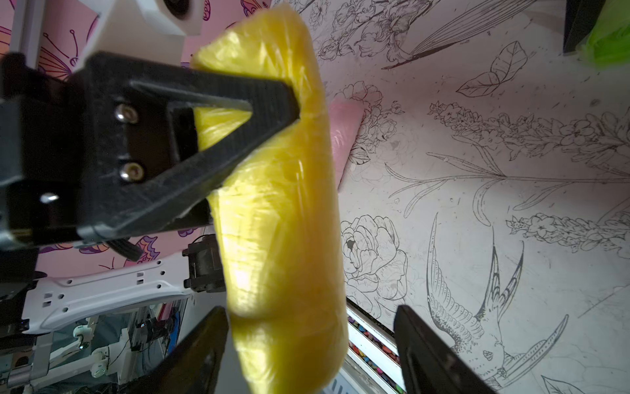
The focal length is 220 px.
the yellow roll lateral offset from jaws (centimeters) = left 1.2
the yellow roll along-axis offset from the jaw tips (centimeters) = 1.1
